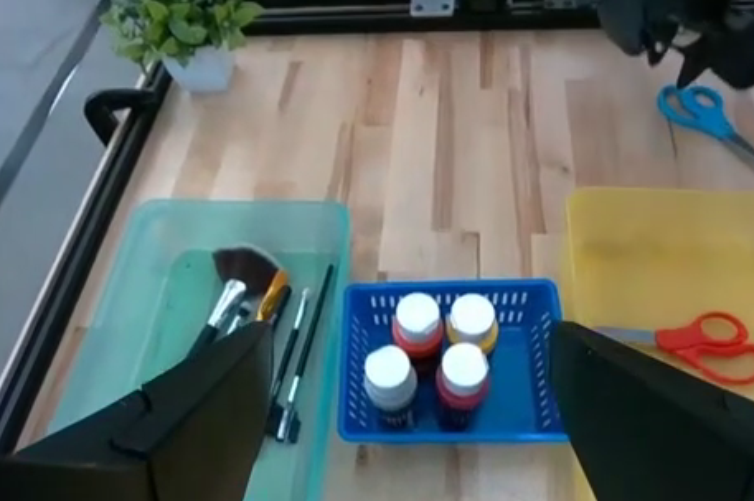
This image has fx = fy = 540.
<question>In a mirrored copy of this image, which would be further left, the white cap seen at 464,361 or the red scissors?</question>
<answer>the red scissors</answer>
<question>From the camera's view, to catch the white cap seen at 464,361 before it topples sideways into the red scissors, put the support on its left or right side?</question>
<answer>right</answer>
<question>Which way, right or left, should the robot turn its wrist to bring the green tray seen at 164,285 to the middle of the picture?</question>
<answer>left</answer>
